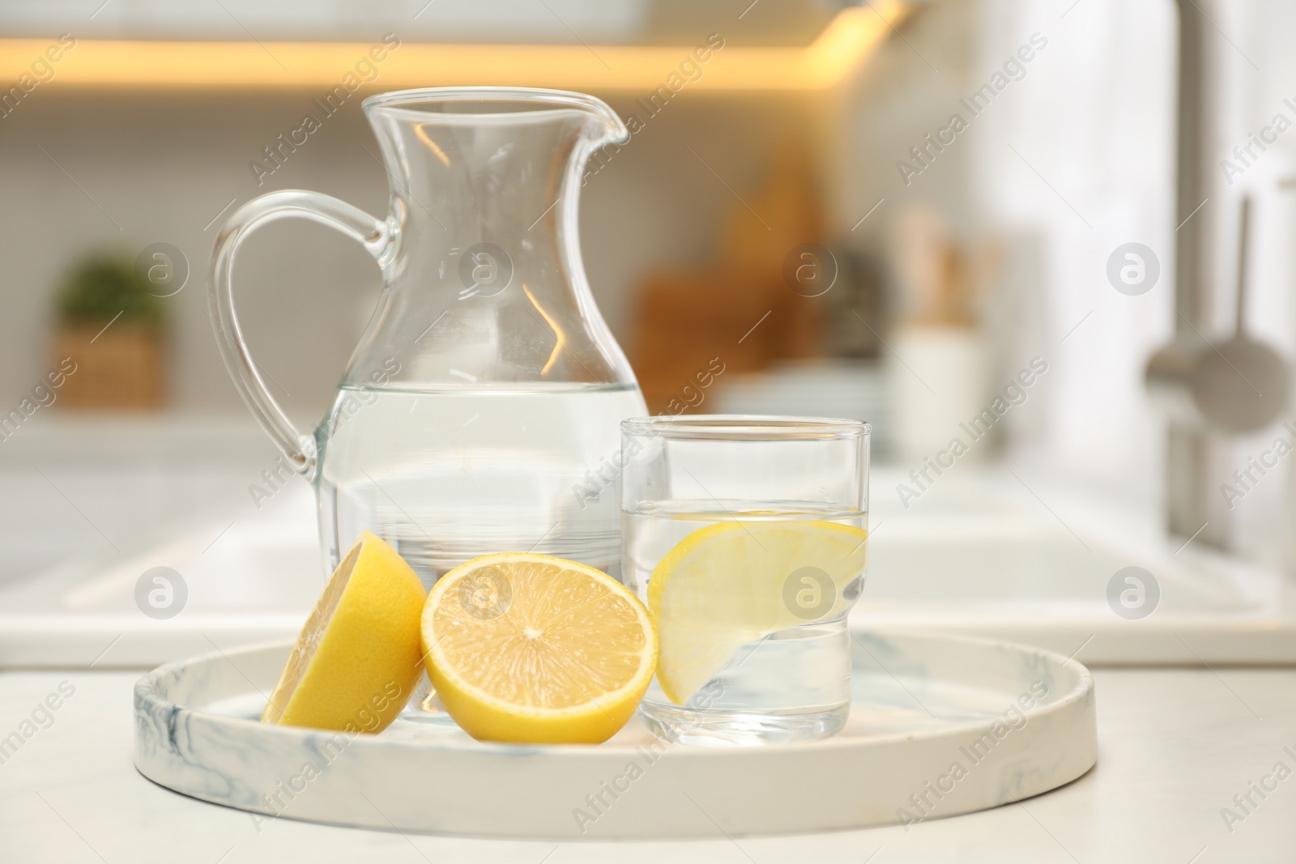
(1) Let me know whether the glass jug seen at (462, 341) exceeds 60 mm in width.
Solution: Yes.
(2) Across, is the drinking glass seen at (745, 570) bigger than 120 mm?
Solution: No.
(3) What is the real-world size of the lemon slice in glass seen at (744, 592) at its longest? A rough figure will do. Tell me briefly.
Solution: Looks like 69 mm.
